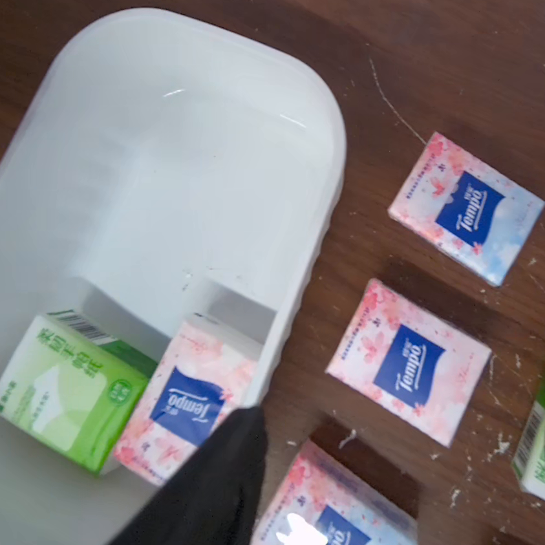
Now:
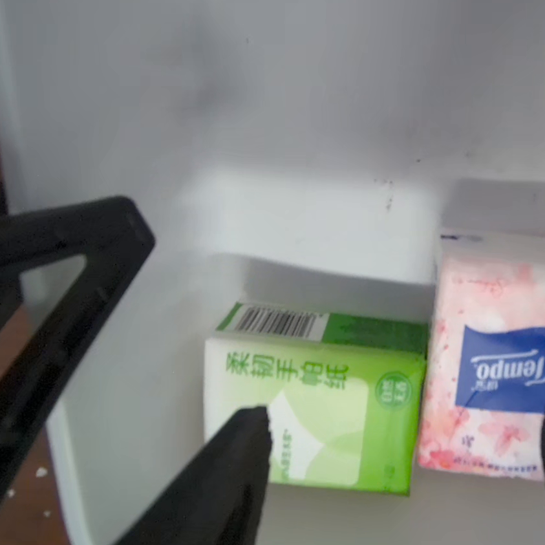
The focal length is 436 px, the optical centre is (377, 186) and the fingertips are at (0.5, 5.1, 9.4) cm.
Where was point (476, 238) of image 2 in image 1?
[212, 322]
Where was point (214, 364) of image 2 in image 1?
[32, 331]
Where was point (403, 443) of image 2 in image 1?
[109, 433]
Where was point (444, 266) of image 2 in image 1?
[181, 325]
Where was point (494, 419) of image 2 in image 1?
[166, 437]
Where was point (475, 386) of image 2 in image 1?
[164, 408]
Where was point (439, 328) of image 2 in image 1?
[162, 362]
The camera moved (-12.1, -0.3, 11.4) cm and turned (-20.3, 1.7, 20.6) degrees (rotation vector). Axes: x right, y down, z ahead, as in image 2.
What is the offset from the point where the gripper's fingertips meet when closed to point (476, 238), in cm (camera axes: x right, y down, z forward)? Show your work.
Match in image 1: (212, 322)
Lens distortion: small
Corrected for the turn = (212, 322) rotated by (20.3, -1.7, -20.6) degrees = (237, 215)
Shift in x = 237 - 476 = -239 px
Pixels from centre = 237 - 377 = -140 px
Depth = (focal length · move right - pixels from centre · move ahead) / shift = (436 · (-12.1) - (-140) · 11.4) / (-239) = (-5275.6 - (-1596)) / (-239) = -3679.6 / (-239) = 15.4 cm
Right of the camera = (x - centre x) · depth / focal length = (476 - 377) · 15.4 / 436 = 3.5 cm
Down from the camera = (y - centre y) · depth / focal length = (238 - 186) · 15.4 / 436 = 1.8 cm
Offset = (right, down, depth) - fingertips = (3.5, 1.8, 15.4) - (0.5, 5.1, 9.4) = (3.0, -3.3, 6.0) cm
Would closing now pinch that exact spot? no
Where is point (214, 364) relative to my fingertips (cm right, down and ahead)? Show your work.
Match in image 1: (32, 331)
Lens distortion: small, but non-square pixels can throw off triangulation
Depth ≈ 14.4 cm
Right of the camera ≈ -5.4 cm
Down from the camera ≈ 5.5 cm
Offset = (right, down, depth) - fingertips = (-5.4, 5.5, 14.4) - (0.5, 5.1, 9.4) = (-5.9, 0.4, 5.0) cm
Would closing now pinch that exact spot? no
